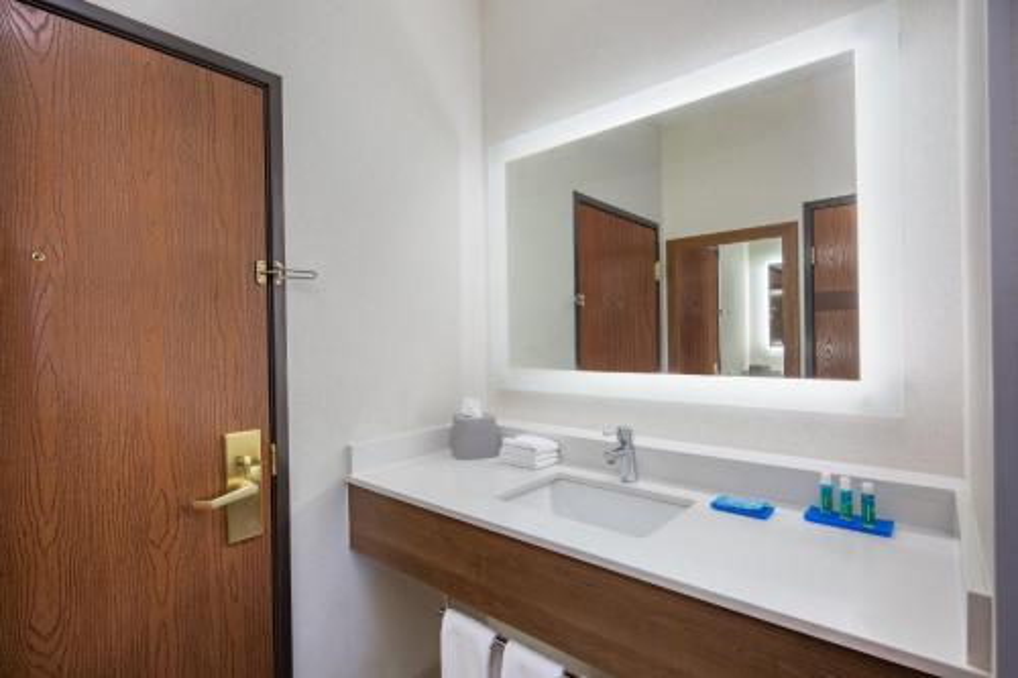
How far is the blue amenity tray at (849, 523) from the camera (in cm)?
106.2
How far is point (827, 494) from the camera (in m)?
1.109
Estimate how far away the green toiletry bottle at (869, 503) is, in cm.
105.9
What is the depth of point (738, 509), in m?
1.162
